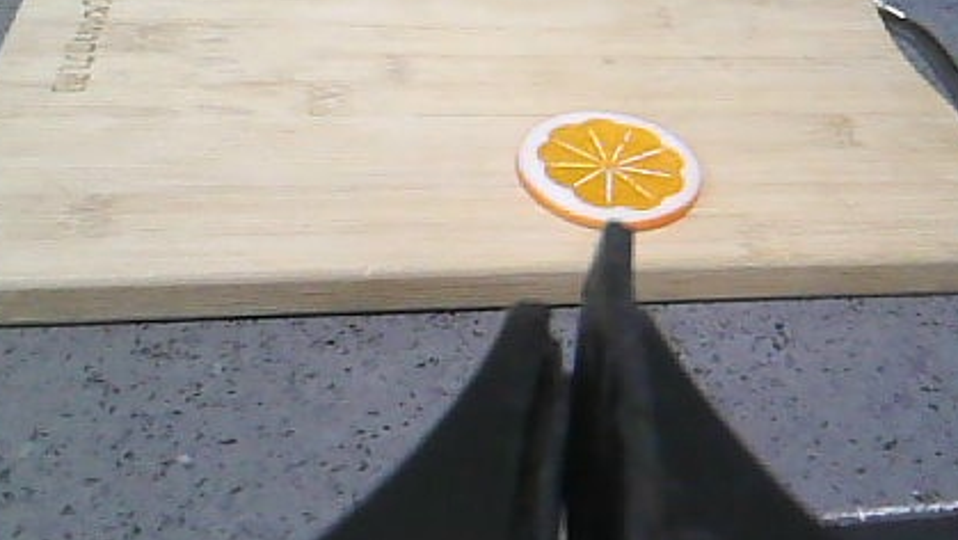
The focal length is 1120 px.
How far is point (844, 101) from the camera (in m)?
0.404
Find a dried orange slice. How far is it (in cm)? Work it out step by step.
Location: (595, 165)
Opposite edges: (517, 164), (700, 174)
Size in the image = √((700 - 517)² + (174 - 164)²) = 183 px
Physical size ≈ 5.7 cm
Depth = focal length × physical size / size in the image = 1120 × 5.7 / 183 = 34.9 cm
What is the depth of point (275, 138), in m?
0.350
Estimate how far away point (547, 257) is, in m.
0.320
